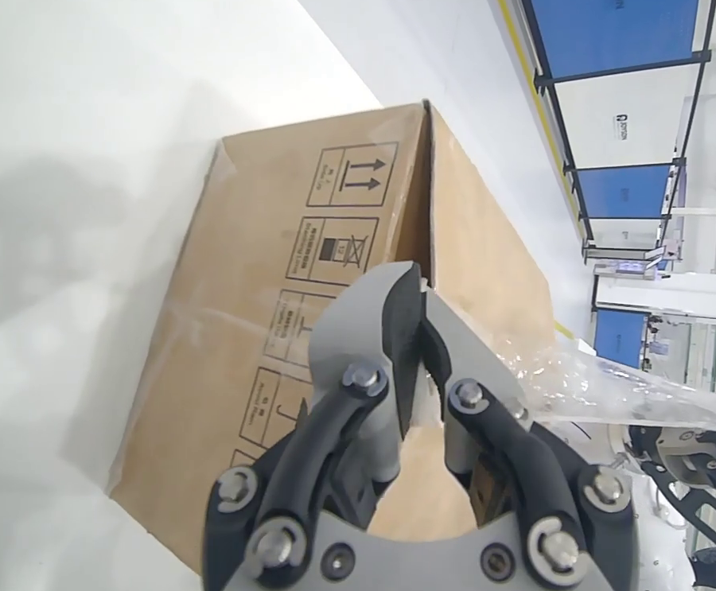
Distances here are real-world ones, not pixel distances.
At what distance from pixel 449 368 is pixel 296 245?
12.0cm

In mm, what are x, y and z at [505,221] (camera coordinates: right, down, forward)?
(106, -54, 262)

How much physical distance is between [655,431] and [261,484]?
1.080 ft

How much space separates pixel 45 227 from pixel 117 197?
3.7 cm

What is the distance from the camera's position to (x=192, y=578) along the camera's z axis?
0.292m

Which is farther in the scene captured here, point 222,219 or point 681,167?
point 681,167

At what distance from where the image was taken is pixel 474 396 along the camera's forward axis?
81 millimetres

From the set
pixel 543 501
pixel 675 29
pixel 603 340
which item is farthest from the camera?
pixel 603 340

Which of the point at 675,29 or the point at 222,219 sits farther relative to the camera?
the point at 675,29

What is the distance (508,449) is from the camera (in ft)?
0.225

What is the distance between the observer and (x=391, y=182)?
0.551ft

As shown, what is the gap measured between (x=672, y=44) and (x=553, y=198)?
1499 mm

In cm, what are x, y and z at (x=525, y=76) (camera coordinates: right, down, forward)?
(113.3, -150.9, 242.8)

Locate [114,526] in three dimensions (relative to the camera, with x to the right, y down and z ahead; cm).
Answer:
(-15.0, 14.3, 24.9)

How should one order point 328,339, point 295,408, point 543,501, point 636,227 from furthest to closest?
1. point 636,227
2. point 295,408
3. point 328,339
4. point 543,501

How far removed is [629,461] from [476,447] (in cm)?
33.8

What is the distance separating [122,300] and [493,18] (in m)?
2.435

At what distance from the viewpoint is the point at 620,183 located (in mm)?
3588

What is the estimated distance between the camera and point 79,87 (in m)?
0.211

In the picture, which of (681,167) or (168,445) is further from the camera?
(681,167)

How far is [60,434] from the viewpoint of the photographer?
22.5cm

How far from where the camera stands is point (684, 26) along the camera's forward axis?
1.835 meters

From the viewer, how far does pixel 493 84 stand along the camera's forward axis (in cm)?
203.0
